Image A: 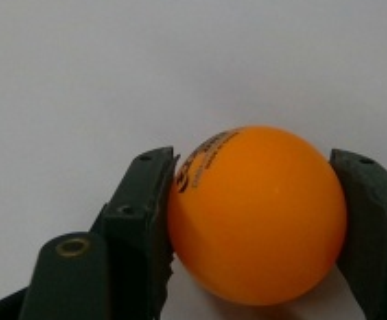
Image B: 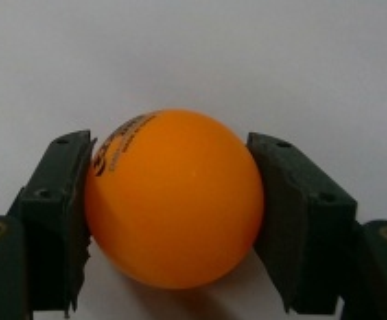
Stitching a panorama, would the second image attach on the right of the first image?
yes
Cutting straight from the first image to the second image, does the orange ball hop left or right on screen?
left
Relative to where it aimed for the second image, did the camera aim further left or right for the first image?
left
